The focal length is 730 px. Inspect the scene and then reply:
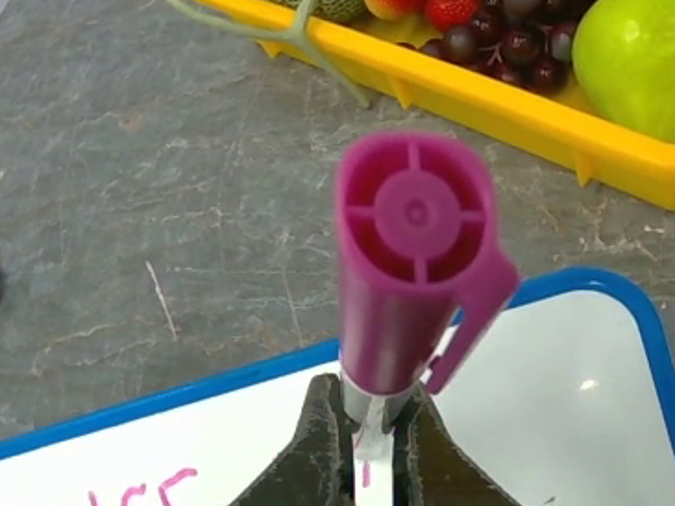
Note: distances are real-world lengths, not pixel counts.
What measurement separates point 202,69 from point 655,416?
0.45 m

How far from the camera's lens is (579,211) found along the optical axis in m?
0.36

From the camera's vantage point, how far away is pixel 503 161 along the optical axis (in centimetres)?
40.0

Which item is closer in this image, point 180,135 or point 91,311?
point 91,311

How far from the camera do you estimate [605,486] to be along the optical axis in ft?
0.60

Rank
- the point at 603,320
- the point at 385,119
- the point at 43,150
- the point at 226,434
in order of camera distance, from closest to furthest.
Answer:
the point at 603,320
the point at 226,434
the point at 385,119
the point at 43,150

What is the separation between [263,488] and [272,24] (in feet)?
1.27

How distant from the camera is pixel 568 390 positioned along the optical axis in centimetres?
18.6

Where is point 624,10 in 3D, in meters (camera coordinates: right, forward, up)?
(0.131, 0.330, 0.111)

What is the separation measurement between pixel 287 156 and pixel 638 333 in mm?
321

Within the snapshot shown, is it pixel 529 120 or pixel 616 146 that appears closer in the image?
pixel 616 146

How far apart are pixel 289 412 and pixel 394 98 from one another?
29.1cm

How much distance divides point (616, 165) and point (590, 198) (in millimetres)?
37

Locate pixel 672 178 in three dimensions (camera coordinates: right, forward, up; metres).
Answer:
(0.139, 0.293, 0.031)

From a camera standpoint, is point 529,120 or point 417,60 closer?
point 529,120

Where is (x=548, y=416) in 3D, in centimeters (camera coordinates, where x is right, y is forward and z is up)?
(5.6, 18.7, -4.4)

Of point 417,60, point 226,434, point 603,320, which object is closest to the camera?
point 603,320

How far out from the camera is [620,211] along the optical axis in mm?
356

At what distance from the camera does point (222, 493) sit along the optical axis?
8.55 inches

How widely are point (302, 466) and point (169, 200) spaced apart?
423 mm

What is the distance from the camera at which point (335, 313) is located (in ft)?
1.30

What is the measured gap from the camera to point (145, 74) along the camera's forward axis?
585 mm

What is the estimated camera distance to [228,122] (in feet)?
1.69
